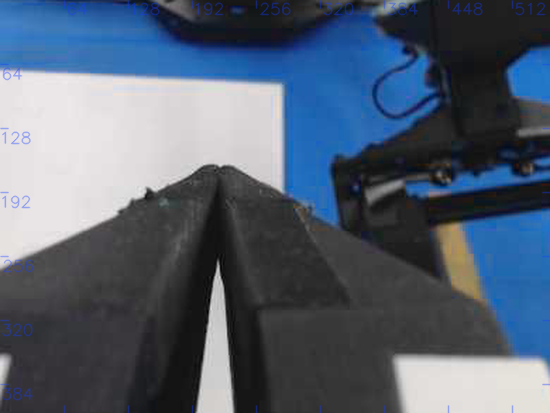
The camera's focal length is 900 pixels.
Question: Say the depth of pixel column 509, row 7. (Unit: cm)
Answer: 35.9 centimetres.

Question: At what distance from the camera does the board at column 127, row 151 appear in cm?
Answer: 60.2 centimetres.

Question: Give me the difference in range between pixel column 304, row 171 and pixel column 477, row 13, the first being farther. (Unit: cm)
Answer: 24.4 centimetres.

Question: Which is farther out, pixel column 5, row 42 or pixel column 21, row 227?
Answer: Pixel column 5, row 42.

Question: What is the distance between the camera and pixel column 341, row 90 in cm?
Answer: 68.8 centimetres.

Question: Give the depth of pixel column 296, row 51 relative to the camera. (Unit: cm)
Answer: 72.9 centimetres.

